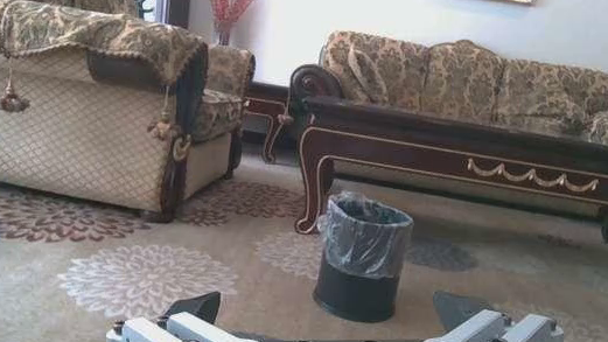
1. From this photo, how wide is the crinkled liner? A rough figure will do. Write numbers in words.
Twenty-four centimetres.
